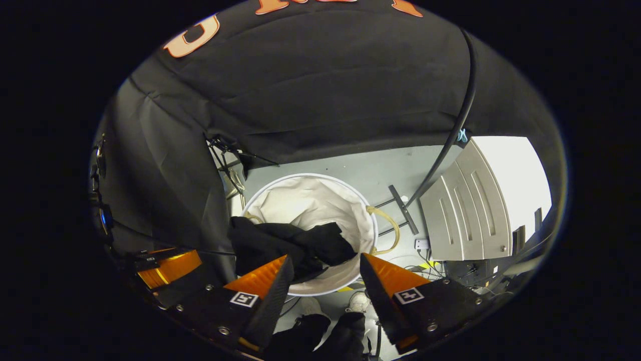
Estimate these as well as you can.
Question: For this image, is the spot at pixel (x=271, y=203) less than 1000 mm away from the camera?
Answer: Yep.

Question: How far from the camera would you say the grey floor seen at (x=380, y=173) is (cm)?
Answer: About 108.2 cm.

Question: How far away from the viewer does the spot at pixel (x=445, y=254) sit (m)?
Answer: Somewhere near 0.504 m.

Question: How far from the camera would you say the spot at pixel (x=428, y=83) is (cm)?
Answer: I'd say 55.6 cm.

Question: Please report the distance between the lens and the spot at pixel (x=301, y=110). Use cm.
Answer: 76.3 cm, roughly.

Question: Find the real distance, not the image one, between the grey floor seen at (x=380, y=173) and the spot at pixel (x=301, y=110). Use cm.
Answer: My estimate is 71.1 cm.

